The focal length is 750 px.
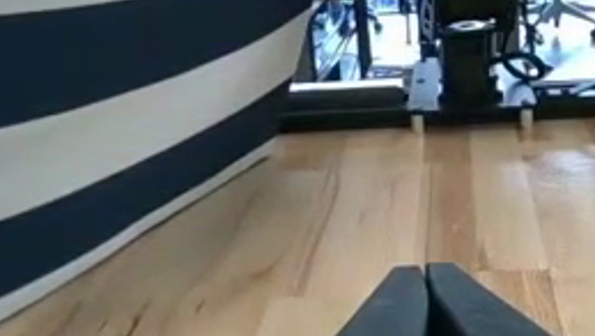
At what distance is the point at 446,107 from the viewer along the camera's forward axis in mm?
742

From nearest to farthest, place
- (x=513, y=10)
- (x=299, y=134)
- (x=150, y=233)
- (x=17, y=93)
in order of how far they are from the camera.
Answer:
(x=17, y=93)
(x=150, y=233)
(x=513, y=10)
(x=299, y=134)

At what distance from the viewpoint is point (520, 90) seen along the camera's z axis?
0.750m

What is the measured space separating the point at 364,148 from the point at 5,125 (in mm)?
394

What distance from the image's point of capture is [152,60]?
0.431m

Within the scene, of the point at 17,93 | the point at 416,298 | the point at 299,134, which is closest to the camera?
the point at 416,298

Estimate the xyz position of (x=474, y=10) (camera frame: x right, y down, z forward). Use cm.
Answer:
(16.7, -14.8, 68.8)

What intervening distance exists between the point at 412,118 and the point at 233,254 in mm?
288

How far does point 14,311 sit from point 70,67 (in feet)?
0.633

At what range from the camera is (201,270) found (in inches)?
20.64

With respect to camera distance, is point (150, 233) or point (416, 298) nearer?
point (416, 298)

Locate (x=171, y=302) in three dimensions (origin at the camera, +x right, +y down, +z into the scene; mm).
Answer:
(-80, 87, 489)

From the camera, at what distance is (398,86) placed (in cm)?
79.9

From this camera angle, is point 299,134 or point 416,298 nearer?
point 416,298

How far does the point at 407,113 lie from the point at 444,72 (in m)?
0.057

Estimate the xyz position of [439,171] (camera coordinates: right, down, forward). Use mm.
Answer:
(124, 3, 635)

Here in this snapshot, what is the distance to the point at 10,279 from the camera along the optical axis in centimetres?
45.8

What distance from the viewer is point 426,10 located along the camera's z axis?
737 millimetres

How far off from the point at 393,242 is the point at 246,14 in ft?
0.615

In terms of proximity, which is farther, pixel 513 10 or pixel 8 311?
pixel 513 10

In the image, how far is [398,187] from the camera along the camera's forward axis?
24.19 inches

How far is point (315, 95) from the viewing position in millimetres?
818

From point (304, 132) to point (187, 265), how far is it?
0.280m
